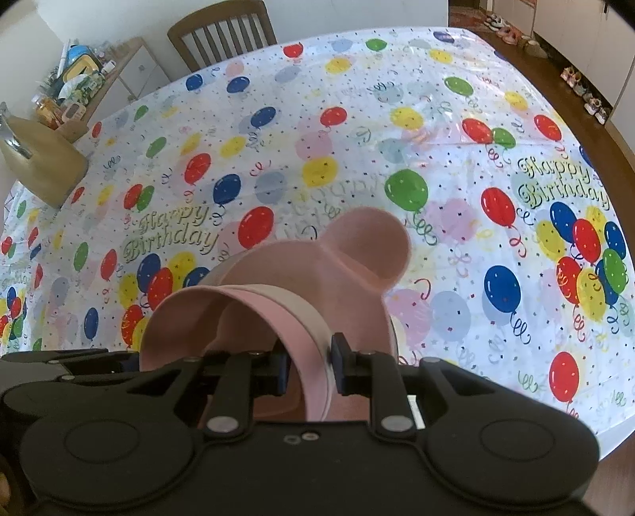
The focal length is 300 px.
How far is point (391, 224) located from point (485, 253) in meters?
0.12

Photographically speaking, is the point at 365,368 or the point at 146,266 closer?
the point at 365,368

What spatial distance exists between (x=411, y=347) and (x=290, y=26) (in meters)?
1.29

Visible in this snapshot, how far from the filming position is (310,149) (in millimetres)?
345

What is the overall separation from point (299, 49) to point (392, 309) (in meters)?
0.50

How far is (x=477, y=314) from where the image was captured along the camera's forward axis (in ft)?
0.77

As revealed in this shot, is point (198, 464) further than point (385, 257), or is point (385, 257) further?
point (385, 257)

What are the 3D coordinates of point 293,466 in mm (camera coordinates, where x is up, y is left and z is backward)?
(-36, 3, -45)

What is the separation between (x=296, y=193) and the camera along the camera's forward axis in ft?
1.07

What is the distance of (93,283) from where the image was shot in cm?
35.9

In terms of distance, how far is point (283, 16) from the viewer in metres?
0.87

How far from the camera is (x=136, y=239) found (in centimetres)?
36.3

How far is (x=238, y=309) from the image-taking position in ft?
0.56

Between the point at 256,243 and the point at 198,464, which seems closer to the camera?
the point at 198,464

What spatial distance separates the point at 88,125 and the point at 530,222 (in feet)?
3.40

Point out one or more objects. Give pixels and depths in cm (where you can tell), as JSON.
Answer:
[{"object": "eared plate", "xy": [357, 254], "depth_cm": 23.1}, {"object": "beige thermos jug", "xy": [43, 158]}, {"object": "chair", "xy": [222, 33], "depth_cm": 88.9}, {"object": "table", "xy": [357, 139], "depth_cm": 33.6}]

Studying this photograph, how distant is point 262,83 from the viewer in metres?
0.43

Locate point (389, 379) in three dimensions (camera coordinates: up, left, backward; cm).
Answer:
(-3.1, -2.2, -7.8)
